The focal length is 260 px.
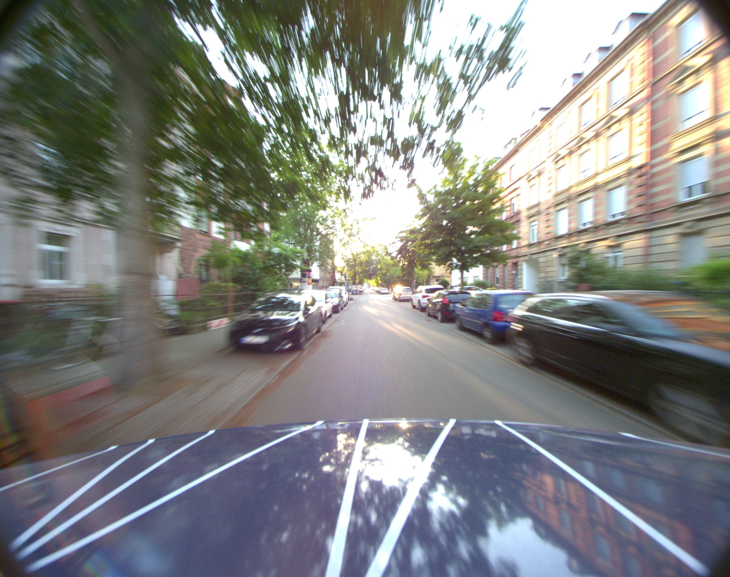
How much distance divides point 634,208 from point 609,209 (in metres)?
1.69

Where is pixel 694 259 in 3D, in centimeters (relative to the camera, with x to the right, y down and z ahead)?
(1578, -152, 1233)

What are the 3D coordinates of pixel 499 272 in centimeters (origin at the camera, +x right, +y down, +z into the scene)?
(1564, -217, 3014)

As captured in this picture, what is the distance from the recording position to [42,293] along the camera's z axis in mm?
8957

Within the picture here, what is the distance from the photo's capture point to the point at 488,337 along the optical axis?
684cm

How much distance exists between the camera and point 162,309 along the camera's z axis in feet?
45.5

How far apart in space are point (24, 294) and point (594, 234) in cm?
2835

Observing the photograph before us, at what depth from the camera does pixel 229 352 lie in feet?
18.4

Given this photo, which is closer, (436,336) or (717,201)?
(436,336)

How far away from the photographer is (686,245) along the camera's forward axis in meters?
12.6

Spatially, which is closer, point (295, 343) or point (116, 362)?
point (116, 362)

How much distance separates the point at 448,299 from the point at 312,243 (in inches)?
997

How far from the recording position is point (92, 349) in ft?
11.0

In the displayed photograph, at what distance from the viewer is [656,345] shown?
3.89 meters

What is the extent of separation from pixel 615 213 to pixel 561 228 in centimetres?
441

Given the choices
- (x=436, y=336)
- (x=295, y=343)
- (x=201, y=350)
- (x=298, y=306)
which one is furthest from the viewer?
(x=436, y=336)

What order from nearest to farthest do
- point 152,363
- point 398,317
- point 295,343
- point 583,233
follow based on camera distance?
point 152,363
point 295,343
point 398,317
point 583,233

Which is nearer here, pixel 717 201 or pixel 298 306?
pixel 298 306

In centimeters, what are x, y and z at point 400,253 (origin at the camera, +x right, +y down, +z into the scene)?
(424, -479, 3228)

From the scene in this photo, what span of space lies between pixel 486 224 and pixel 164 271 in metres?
17.8

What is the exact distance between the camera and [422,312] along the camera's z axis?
16.4 metres

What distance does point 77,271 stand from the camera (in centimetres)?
1008

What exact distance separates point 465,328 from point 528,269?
21808mm
